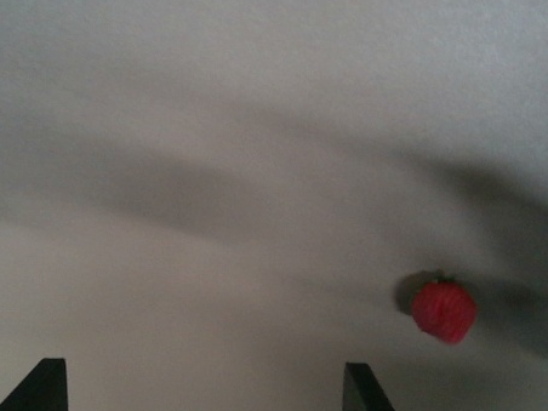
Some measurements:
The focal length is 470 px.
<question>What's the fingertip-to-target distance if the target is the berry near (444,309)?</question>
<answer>5.7 inches.</answer>
